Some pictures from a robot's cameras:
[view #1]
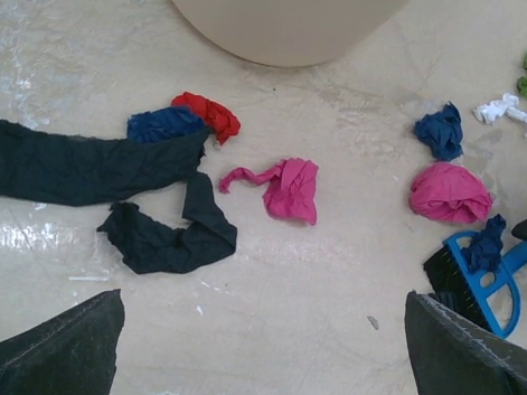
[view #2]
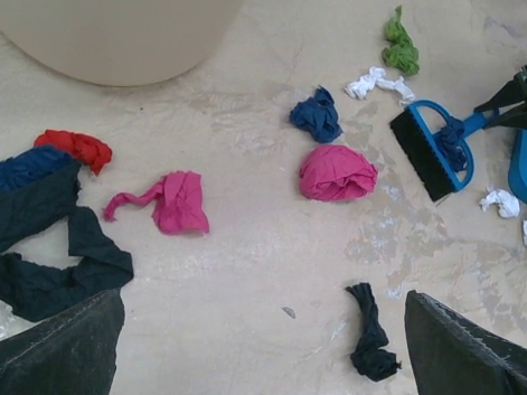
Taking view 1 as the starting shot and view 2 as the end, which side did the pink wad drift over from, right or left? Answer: right
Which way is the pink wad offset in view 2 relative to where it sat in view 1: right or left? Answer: left
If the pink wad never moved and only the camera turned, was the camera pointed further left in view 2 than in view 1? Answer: no
